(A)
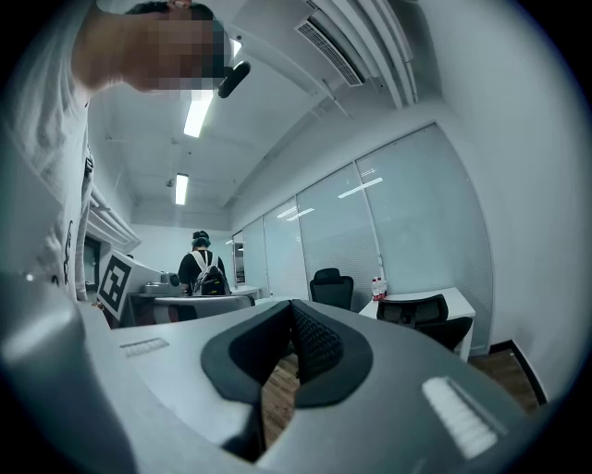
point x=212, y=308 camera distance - 0.1 m.
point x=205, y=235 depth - 1.4 m.
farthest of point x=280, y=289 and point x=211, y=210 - Point x=211, y=210.
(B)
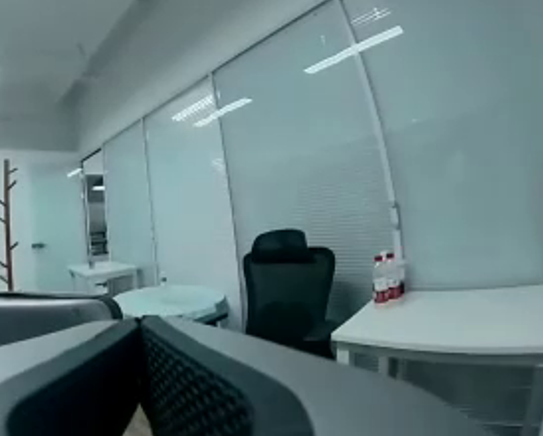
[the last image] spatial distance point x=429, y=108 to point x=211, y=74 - 1.6 m.
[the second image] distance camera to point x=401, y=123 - 1.6 m.
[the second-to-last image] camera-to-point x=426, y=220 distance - 1.1 m.
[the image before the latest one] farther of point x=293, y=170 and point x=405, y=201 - Point x=293, y=170.
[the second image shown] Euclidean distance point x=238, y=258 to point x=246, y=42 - 1.7 m.
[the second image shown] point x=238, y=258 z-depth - 2.4 m.
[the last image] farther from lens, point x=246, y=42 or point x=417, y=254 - Point x=246, y=42.
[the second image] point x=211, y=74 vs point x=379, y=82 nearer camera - Point x=379, y=82.
